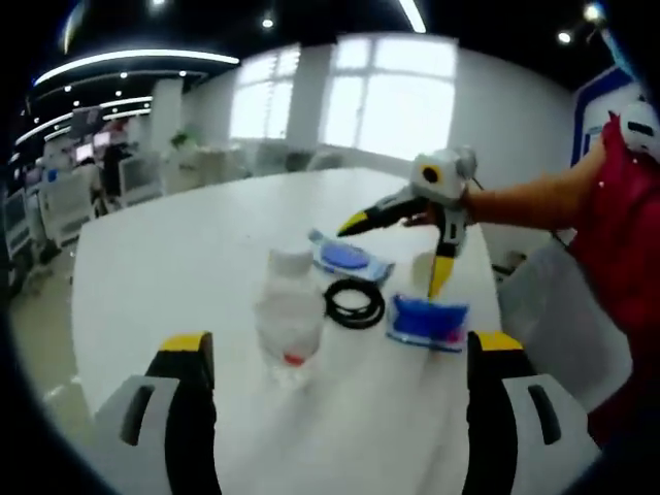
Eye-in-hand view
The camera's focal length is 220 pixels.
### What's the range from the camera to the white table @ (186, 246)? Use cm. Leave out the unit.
42

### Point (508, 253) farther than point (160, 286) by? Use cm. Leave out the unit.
168

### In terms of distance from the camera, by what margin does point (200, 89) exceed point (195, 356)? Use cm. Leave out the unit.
380

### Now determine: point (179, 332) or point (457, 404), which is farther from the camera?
point (179, 332)

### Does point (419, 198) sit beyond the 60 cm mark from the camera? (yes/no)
No.

